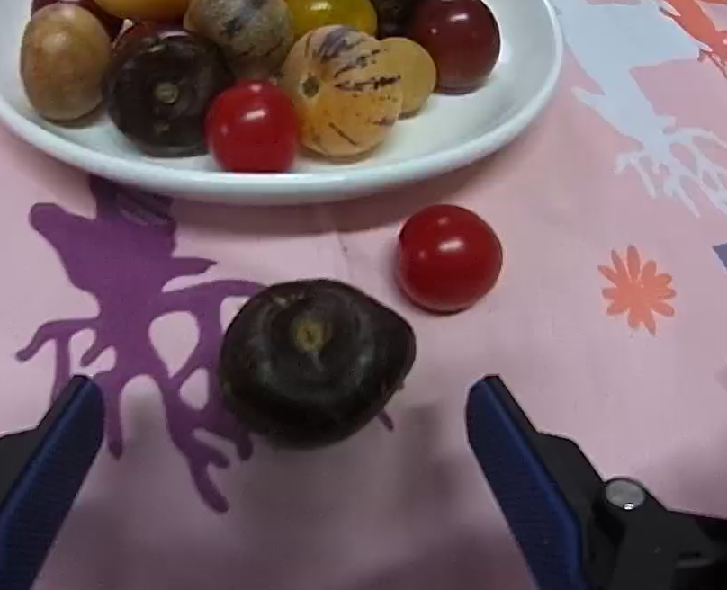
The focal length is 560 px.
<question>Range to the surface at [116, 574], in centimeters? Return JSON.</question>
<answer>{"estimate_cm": 11.7}</answer>
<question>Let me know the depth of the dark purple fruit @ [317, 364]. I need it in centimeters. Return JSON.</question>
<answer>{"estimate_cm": 13.2}</answer>
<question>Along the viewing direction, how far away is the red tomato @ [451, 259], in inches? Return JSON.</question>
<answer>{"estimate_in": 6.1}</answer>
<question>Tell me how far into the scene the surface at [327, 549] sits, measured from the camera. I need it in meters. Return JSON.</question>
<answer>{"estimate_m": 0.130}</answer>
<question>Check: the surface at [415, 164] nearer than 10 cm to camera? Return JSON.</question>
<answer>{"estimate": false}</answer>
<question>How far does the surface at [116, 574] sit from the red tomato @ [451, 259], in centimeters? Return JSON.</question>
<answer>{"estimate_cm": 12.4}</answer>
